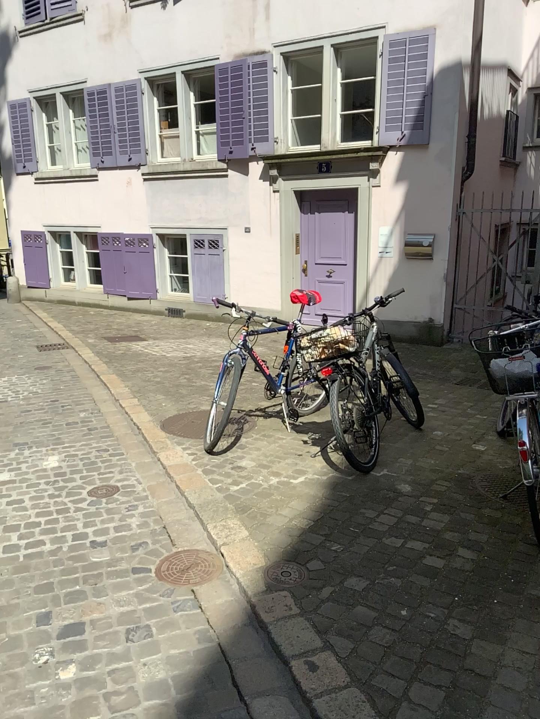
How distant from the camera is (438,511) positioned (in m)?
3.14

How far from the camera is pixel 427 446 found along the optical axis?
416 cm

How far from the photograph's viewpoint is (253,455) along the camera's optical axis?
3832 mm

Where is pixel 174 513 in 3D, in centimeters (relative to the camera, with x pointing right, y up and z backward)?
(-50, -81, -312)

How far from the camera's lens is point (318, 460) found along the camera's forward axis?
376 cm

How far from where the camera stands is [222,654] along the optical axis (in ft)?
6.88

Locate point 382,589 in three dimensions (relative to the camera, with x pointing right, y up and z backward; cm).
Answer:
(45, -93, -241)

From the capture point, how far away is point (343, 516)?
9.94 feet

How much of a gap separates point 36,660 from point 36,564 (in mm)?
656

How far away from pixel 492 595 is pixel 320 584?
2.25 feet

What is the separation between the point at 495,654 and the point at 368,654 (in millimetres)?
437

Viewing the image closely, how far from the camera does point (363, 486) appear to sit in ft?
11.2

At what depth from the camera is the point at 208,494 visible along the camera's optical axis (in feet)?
10.8

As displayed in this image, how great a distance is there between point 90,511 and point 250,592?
116cm

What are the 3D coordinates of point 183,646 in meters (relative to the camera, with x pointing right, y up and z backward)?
(-0.31, -1.03, -2.14)

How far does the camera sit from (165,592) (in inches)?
96.7
